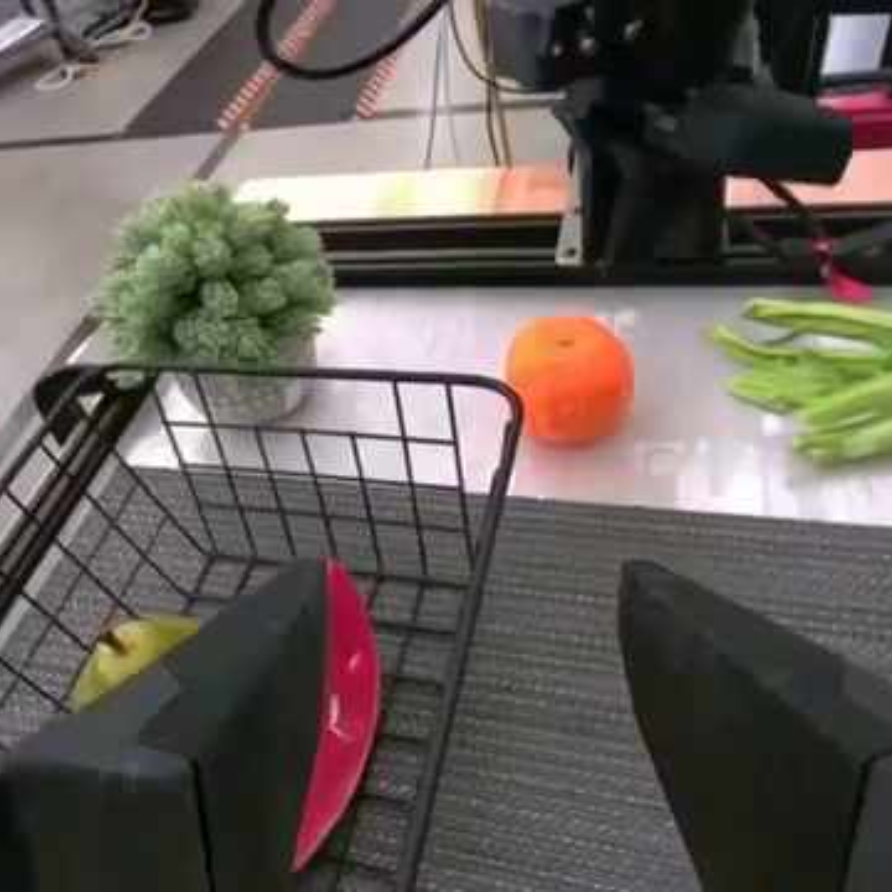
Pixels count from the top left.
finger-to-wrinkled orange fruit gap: 34.6cm.
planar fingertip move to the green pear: Left by 11.7cm and down by 12.2cm.
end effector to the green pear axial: 17.0cm.
